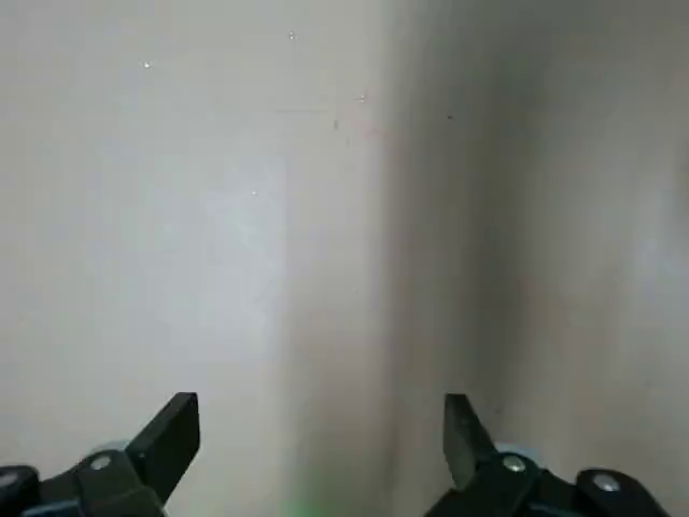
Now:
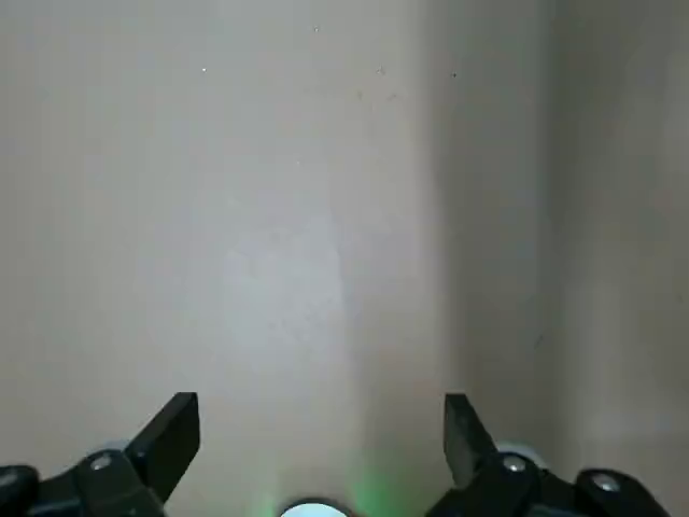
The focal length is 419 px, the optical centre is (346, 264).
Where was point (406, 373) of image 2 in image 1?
[355, 430]
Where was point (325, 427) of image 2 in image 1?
[262, 475]
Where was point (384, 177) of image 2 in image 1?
[356, 222]
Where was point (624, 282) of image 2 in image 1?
[596, 362]
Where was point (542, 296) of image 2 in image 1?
[509, 367]
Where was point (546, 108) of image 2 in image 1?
[547, 169]
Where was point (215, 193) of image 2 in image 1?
[155, 215]
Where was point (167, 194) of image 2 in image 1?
[96, 209]
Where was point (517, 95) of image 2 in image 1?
[517, 150]
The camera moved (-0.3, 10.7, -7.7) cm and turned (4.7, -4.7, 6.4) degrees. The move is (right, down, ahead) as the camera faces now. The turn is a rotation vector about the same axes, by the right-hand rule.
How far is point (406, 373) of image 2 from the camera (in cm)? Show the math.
Match in image 1: (355, 430)
Lens distortion: small
With the camera's turn undone = (355, 430) rotated by (-4.7, 4.7, -6.4) degrees = (412, 468)
Parallax in y = 468 - 373 = 95 px
Pixels from centre = 468 - 264 = 204 px
Depth = (focal length * move down - pixels from centre * move ahead) / parallax = (419 * 10.7 - 204 * (-7.7)) / 95 = (4483.3 - (-1570.8)) / 95 = 6054.1 / 95 = 63.7 cm
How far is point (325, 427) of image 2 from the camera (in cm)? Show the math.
Match in image 1: (262, 475)
Lens distortion: small
With the camera's turn undone = (262, 475) rotated by (-4.7, 4.7, -6.4) degrees = (321, 524)
Parallax in y = 524 - 427 = 97 px
Pixels from centre = 524 - 264 = 260 px
Depth = (focal length * move down - pixels from centre * move ahead) / parallax = (419 * 10.7 - 260 * (-7.7)) / 97 = (4483.3 - (-2002)) / 97 = 6485.3 / 97 = 66.9 cm
